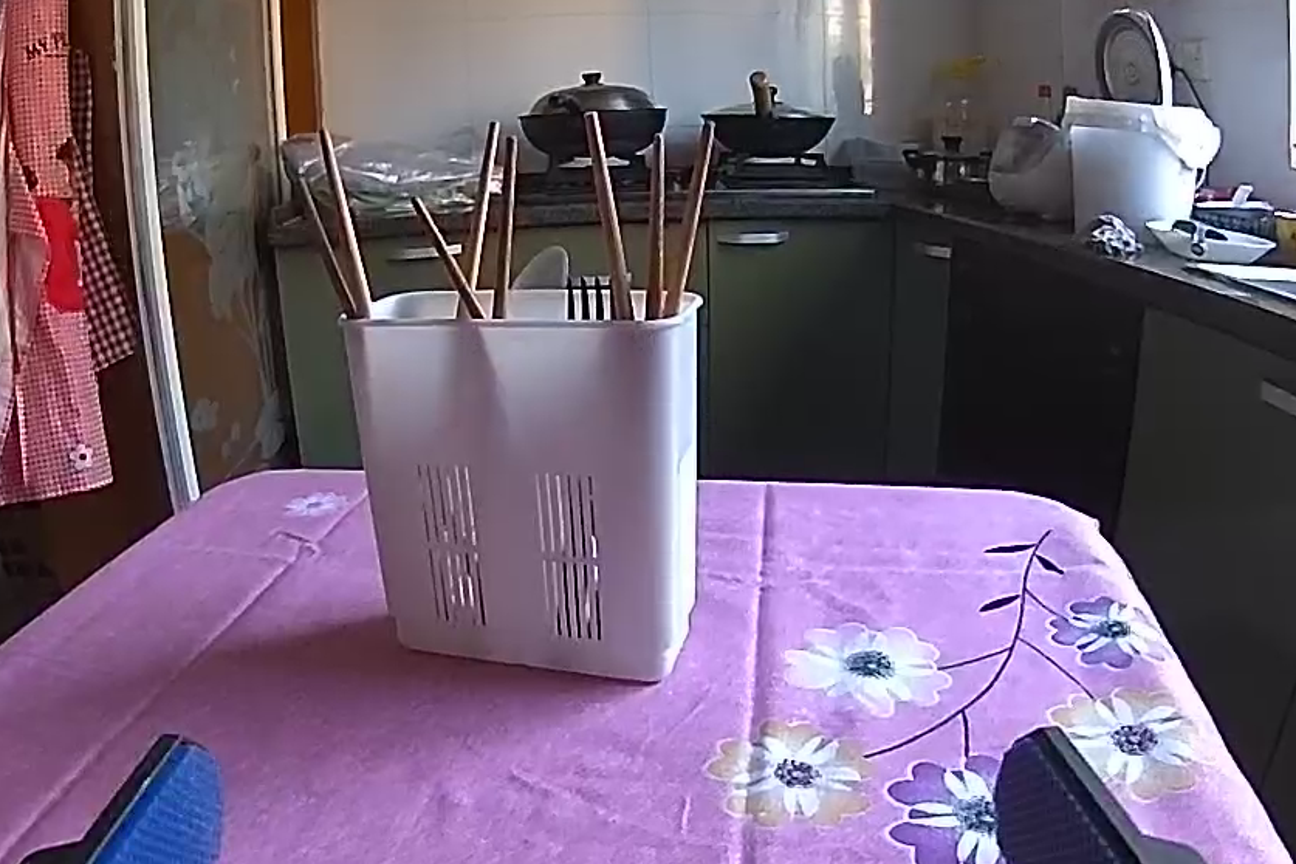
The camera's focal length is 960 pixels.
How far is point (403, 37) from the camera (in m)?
2.14
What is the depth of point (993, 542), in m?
0.51
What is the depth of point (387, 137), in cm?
220.8
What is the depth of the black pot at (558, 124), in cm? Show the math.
Real size ≈ 31.4 cm
Edge pixels: (520, 120), (666, 113)
Size in pixels = sqrt((666 - 520)^2 + (120 - 113)^2) = 146 px
Distance from the camera = focal length * real size / size in pixels = 960 * 31.4 / 146 = 206.5 cm
